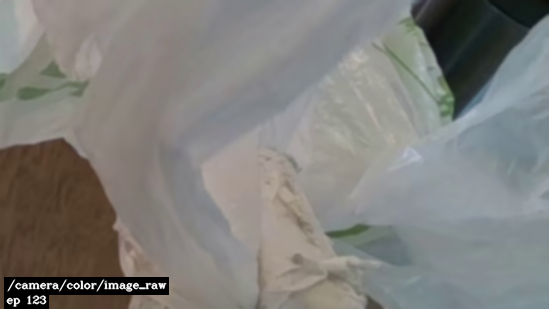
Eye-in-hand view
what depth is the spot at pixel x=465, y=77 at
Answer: 57.3 centimeters
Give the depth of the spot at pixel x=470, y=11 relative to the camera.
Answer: 52.0 centimeters
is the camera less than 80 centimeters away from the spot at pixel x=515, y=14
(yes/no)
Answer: Yes
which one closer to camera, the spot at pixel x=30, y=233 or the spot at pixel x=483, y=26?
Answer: The spot at pixel x=483, y=26
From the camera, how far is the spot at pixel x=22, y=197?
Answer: 69.0 centimeters
